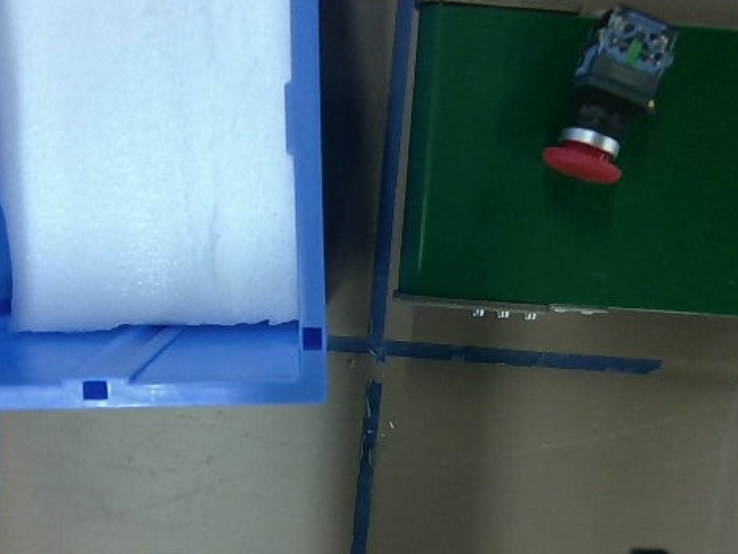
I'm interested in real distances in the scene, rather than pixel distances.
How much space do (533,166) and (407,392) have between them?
164mm

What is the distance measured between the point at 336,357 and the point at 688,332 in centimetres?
22.5

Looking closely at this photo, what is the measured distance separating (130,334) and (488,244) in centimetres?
20.2

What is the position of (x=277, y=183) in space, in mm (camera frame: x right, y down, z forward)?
(-51, -51, 405)

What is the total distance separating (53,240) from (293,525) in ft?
0.748

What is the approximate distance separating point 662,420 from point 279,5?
1.133 ft

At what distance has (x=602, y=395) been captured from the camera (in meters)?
0.466

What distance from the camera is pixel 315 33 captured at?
0.302 metres

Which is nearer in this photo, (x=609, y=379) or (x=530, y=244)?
(x=530, y=244)

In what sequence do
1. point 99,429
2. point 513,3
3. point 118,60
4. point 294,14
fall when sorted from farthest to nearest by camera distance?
point 99,429, point 118,60, point 513,3, point 294,14

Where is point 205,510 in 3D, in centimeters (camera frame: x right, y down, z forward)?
(-10.4, 15.0, 45.7)

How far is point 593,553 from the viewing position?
478 millimetres

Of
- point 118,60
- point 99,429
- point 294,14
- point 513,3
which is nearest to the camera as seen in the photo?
point 294,14

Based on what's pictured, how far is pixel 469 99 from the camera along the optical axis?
0.369m

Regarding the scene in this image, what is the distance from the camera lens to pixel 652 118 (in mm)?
377

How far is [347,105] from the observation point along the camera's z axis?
17.13 inches

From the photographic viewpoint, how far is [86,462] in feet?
1.474

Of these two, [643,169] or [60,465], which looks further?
[60,465]

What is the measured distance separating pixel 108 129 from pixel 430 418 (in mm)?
256

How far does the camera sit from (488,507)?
18.45 inches

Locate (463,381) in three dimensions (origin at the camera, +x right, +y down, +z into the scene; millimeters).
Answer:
(60, 66, 459)

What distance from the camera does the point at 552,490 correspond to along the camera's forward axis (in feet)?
1.543
